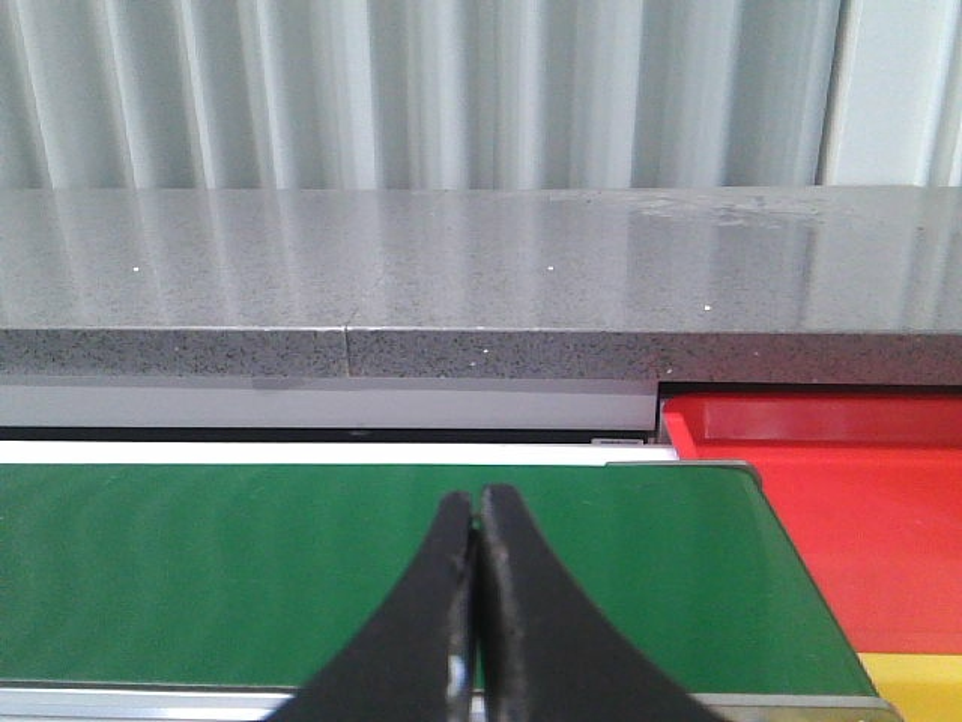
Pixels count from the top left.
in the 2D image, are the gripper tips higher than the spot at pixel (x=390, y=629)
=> Yes.
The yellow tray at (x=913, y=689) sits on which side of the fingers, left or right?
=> Right, that's it.
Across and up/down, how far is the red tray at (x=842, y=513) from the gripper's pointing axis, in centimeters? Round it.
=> The alignment correction needed for the red tray at (x=842, y=513) in the gripper's own frame is 22 cm to the right and 19 cm down.
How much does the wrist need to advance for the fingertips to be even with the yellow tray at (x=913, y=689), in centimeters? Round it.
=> About 14 cm along the axis.
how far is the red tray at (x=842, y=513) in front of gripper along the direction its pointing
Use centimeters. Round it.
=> Close to 30 cm.
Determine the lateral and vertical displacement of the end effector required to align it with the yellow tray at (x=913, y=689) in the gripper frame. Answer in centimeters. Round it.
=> Shift 17 cm to the right and 17 cm down.
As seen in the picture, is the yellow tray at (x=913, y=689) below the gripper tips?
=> Yes.
